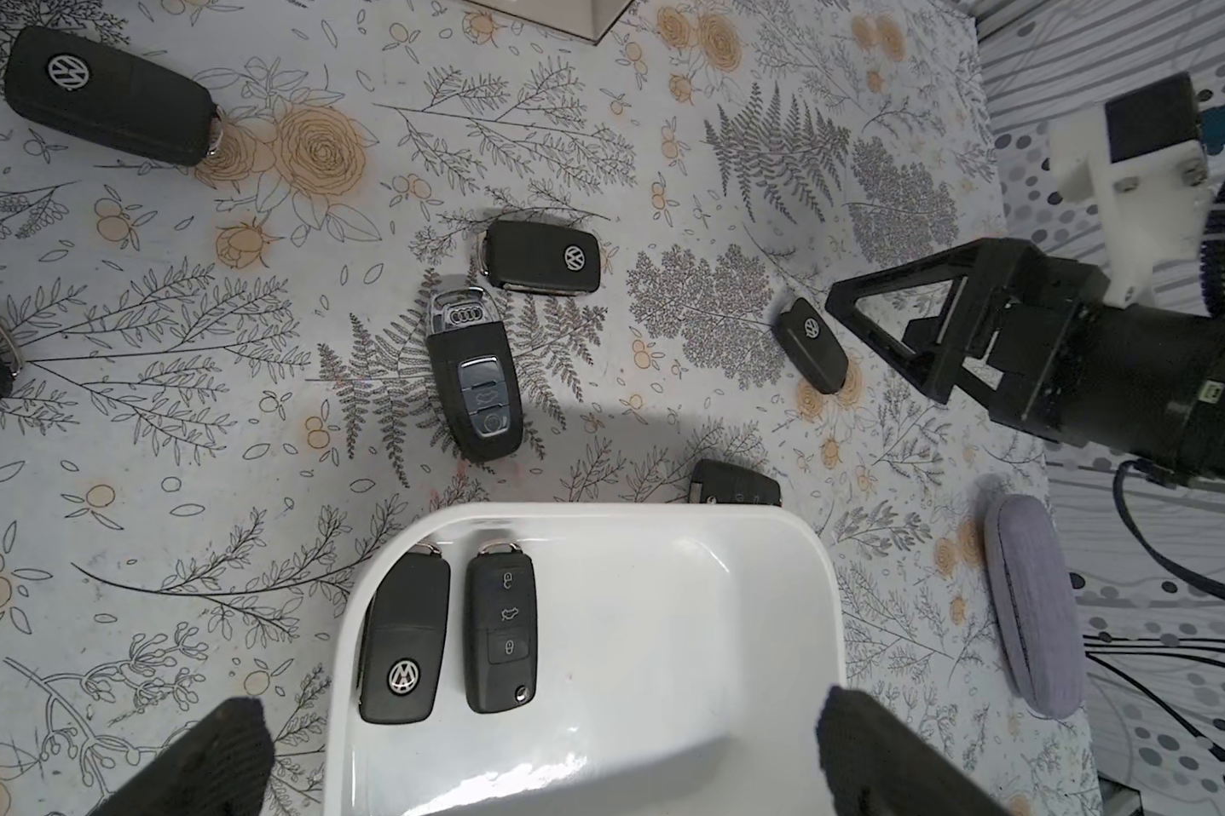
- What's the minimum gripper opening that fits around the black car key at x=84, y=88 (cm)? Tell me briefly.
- Around 3.5cm across.
